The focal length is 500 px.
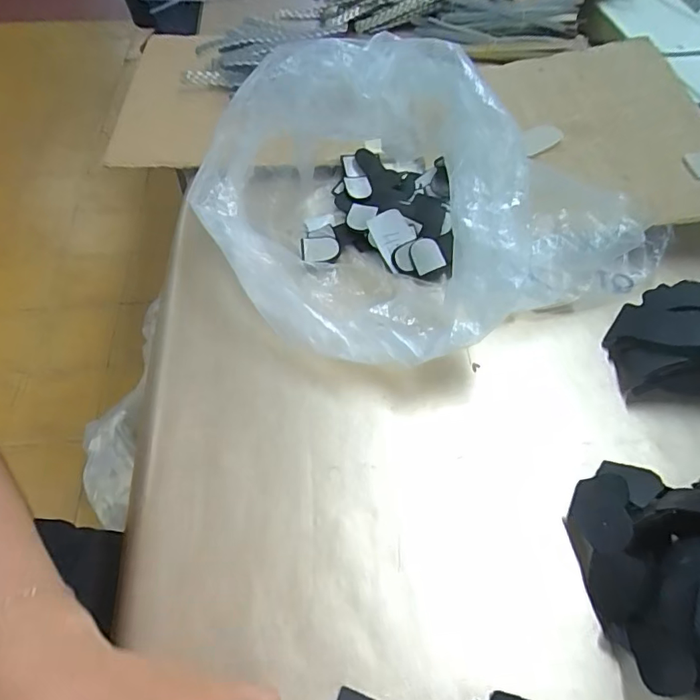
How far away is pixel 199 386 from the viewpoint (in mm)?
360

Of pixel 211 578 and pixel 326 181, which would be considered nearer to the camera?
pixel 211 578

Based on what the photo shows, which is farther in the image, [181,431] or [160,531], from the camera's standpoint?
[181,431]

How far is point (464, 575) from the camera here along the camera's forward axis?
0.959 ft

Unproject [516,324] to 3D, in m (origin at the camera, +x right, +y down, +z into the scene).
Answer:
(0.134, -0.021, 0.405)

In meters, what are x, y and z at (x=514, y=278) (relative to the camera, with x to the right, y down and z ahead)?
(0.106, -0.046, 0.323)

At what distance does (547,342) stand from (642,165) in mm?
221

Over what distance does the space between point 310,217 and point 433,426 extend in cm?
23.5

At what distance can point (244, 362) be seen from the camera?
37.9 cm

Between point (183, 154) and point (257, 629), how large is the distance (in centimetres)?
41.2

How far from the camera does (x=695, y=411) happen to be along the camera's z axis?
353 mm

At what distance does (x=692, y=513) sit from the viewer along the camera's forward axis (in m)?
0.269

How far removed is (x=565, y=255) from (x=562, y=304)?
0.045 metres

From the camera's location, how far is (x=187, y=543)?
301 millimetres

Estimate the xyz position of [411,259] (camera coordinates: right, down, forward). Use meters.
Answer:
(0.053, -0.077, 0.431)

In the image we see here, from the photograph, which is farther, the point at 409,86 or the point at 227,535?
the point at 409,86

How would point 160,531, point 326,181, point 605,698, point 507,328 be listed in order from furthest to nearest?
point 326,181 > point 507,328 > point 160,531 > point 605,698

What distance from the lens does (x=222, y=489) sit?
321 mm

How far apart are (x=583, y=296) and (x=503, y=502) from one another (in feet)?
0.629

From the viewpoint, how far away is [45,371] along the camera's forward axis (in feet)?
3.969

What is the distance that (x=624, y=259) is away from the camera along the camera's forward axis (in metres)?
0.427

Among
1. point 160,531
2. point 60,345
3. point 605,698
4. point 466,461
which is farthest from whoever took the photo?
point 60,345

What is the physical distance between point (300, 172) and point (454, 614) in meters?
0.397
